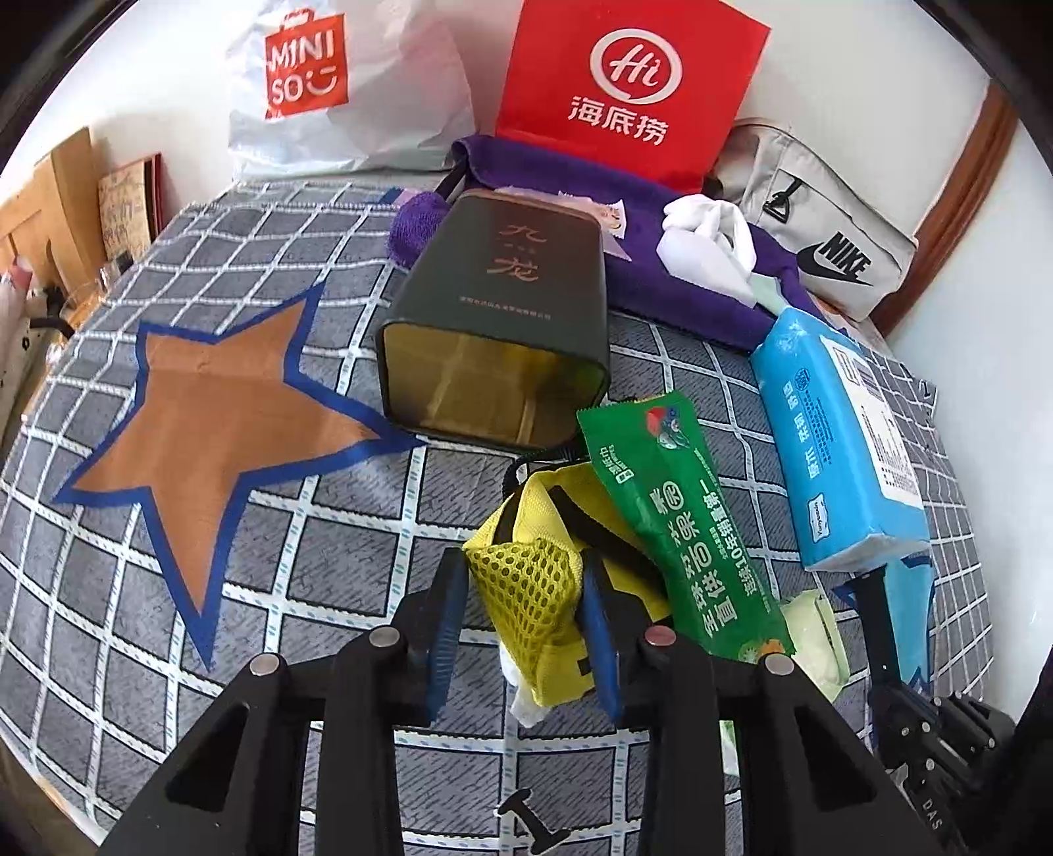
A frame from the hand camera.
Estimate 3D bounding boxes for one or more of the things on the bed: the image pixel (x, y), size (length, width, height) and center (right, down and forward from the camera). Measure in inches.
dark green tin box: [497, 334]; [4.3, 3.0, 2.4]; [-0.5, -2.1, 7.0] in

